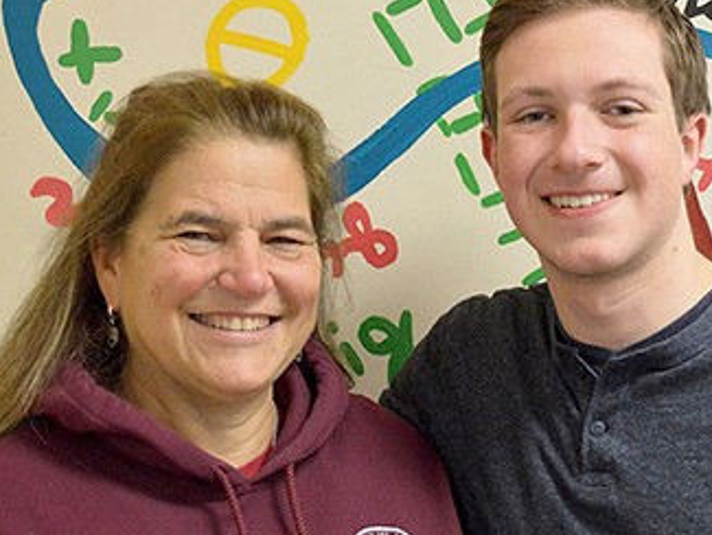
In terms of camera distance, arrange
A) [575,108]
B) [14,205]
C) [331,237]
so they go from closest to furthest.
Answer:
[575,108] < [331,237] < [14,205]

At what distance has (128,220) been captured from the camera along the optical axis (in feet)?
4.11

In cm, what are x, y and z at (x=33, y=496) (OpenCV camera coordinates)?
(-29, 21, 115)

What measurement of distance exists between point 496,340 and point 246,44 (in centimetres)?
51

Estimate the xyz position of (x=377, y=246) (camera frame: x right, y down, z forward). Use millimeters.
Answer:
(27, -26, 1530)

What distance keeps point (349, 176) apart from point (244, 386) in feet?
1.33

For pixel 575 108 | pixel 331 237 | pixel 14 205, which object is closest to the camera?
pixel 575 108

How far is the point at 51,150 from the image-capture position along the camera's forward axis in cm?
162

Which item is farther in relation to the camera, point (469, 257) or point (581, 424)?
point (469, 257)

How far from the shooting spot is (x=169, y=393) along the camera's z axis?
1.27 meters

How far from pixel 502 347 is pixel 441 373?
0.29 feet

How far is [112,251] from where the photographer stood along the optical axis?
1271mm

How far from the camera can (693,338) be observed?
3.85 feet

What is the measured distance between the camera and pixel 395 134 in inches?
59.6

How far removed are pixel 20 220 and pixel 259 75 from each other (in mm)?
363

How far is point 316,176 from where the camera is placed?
52.0 inches

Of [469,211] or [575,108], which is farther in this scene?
[469,211]

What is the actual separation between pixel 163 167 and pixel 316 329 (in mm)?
310

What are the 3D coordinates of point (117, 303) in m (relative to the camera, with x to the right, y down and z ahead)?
(-0.24, 0.04, 1.28)

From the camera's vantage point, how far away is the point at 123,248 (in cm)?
126

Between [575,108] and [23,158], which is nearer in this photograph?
[575,108]

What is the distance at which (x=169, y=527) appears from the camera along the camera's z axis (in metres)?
1.17

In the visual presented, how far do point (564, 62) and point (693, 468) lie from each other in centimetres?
40
